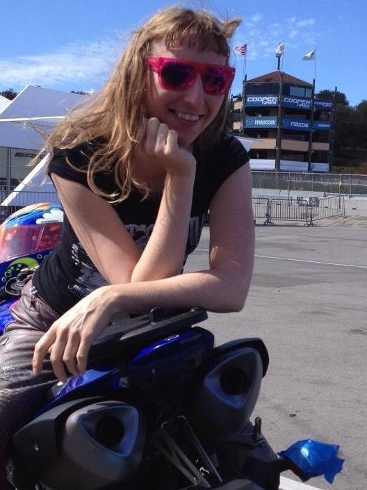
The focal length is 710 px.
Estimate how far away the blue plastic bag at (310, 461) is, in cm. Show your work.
Edges: (278, 455), (344, 460)
Physical span ≈ 20.5 cm
Span in pixels = √((344 - 278)² + (460 - 455)²) = 66 px
Distance from the camera = focal length × physical span / span in pixels = 710 × 20.5 / 66 = 220.5 cm
